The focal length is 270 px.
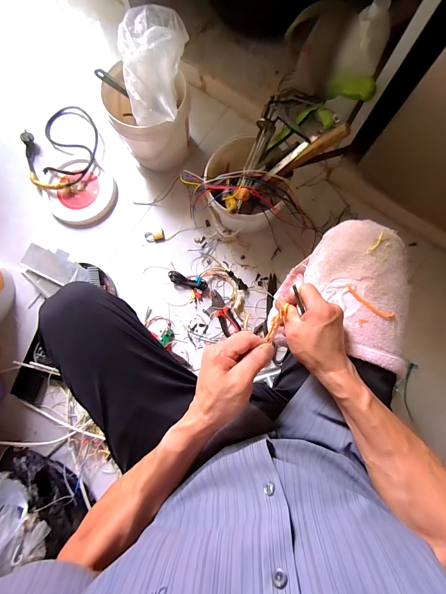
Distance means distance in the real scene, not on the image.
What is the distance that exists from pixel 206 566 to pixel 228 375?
6.10 inches

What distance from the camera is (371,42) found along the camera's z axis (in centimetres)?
61.1

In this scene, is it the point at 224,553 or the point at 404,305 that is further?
the point at 404,305

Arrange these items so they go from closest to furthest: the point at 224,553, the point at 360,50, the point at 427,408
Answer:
the point at 224,553 → the point at 360,50 → the point at 427,408

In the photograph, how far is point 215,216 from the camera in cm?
85.2

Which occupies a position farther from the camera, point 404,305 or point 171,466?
point 404,305

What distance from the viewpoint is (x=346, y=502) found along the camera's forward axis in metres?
0.258

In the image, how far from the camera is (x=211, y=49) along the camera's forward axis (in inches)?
35.00

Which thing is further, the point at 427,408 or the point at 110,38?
the point at 110,38

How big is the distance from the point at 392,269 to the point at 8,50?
1.836 meters

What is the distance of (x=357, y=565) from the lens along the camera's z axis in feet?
0.637

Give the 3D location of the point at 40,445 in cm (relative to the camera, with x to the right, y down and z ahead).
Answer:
(-50.4, 41.0, 75.3)

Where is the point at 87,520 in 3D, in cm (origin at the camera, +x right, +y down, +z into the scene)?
(-16.2, 26.7, 32.6)

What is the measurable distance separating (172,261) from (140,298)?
5.86 inches

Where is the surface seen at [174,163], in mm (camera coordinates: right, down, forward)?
(-147, -403, 824)

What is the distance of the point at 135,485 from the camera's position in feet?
1.054

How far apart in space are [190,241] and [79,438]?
648 millimetres

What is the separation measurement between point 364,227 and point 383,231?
0.028m

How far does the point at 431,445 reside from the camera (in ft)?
2.524

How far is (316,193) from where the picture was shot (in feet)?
2.825

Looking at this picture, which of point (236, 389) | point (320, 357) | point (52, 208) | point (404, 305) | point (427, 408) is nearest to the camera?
point (236, 389)

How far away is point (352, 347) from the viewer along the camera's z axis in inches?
15.34

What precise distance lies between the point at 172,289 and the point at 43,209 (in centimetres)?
48.9
